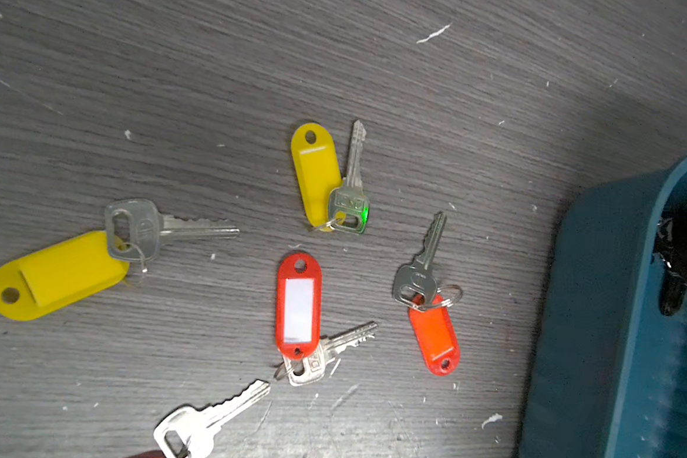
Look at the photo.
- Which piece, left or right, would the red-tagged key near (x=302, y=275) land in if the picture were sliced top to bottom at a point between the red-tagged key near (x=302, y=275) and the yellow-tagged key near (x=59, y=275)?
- Right.
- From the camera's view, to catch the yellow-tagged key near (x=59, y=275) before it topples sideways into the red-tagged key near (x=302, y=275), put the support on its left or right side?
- Right.
